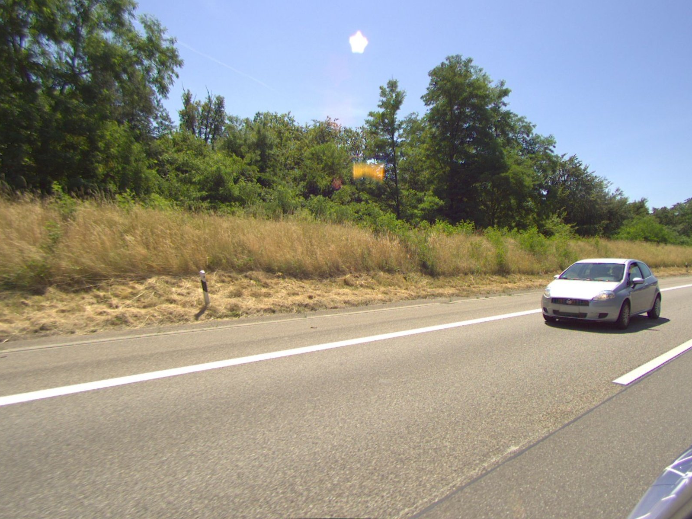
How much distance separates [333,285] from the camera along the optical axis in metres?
14.2

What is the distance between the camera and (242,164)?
107ft

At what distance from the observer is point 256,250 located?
13383 mm

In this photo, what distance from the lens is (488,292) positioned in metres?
17.5

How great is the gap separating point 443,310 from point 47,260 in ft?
31.9

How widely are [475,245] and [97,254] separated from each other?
1831 centimetres

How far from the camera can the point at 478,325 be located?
9.21 m

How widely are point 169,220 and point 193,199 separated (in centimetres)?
1544

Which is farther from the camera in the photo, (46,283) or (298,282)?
(298,282)

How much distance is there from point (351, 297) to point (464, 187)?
29.2m

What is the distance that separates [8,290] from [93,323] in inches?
83.8

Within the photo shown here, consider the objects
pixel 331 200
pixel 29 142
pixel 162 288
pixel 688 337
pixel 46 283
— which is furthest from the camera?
pixel 331 200

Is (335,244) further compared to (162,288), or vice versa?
(335,244)

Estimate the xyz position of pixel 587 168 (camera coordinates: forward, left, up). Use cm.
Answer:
(7761, -4301, 1555)

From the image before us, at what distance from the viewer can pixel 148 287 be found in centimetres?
1025

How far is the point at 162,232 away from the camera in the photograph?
11.9 metres

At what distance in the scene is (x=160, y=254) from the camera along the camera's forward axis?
36.6ft

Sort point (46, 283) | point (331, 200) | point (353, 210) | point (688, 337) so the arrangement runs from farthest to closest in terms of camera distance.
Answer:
1. point (331, 200)
2. point (353, 210)
3. point (46, 283)
4. point (688, 337)

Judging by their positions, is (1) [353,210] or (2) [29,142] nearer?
(2) [29,142]

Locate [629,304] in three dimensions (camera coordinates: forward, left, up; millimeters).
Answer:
(9234, -5976, -908)

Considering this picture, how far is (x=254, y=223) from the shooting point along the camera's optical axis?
14.7m

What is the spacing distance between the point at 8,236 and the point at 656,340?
13250 mm

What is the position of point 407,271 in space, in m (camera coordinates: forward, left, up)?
(17.69, -2.53, -0.49)
